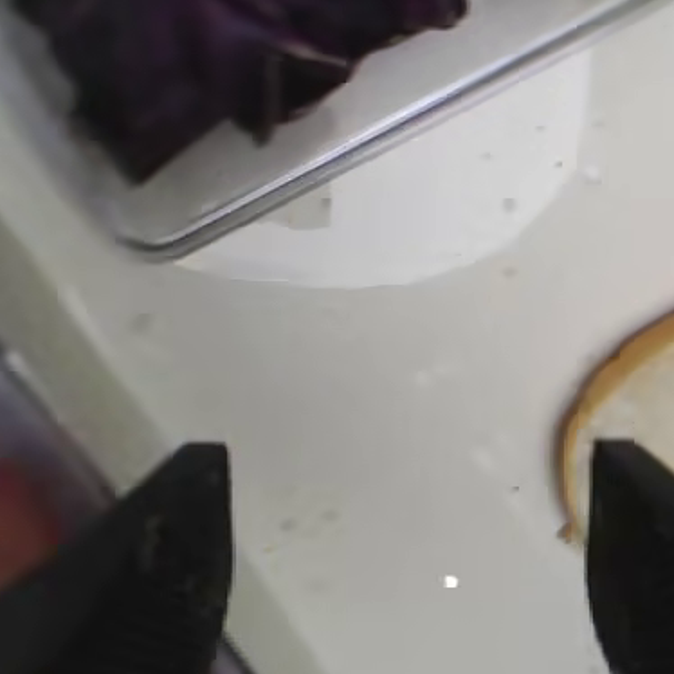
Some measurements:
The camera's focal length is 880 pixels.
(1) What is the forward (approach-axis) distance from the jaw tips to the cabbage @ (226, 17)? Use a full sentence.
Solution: The approach-axis offset between the TCP and the cabbage @ (226, 17) is 5.0 centimetres.
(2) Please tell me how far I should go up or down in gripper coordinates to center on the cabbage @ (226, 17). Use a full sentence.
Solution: For the arm to point straight at the cabbage @ (226, 17), its up/down shift in the end effector's frame is 6.0 centimetres up.
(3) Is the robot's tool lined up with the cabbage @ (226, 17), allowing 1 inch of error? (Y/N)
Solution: N
